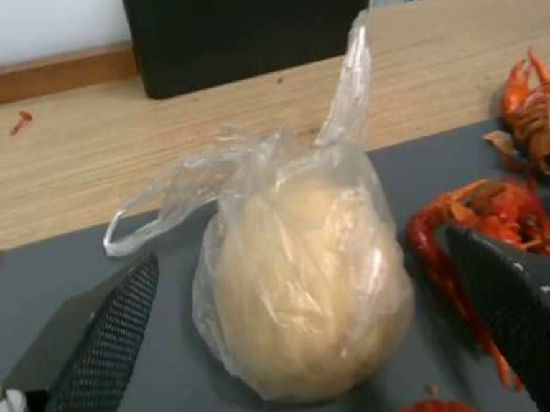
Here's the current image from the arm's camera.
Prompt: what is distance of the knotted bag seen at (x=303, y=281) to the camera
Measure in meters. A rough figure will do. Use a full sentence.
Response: In camera coordinates, the knotted bag seen at (x=303, y=281) has a depth of 0.11 m.

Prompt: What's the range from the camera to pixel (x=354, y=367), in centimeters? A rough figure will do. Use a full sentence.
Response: The camera sees pixel (x=354, y=367) at a depth of 12 cm.

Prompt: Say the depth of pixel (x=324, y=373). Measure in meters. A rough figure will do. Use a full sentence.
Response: Relative to the camera, pixel (x=324, y=373) sits at a depth of 0.12 m.

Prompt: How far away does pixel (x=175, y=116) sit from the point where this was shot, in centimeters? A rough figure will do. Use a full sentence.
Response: Relative to the camera, pixel (x=175, y=116) sits at a depth of 29 cm.

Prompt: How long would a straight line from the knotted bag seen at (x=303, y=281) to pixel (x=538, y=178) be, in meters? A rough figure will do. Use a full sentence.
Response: The knotted bag seen at (x=303, y=281) and pixel (x=538, y=178) are 0.18 m apart.

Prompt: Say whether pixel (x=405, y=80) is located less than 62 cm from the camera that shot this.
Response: Yes.

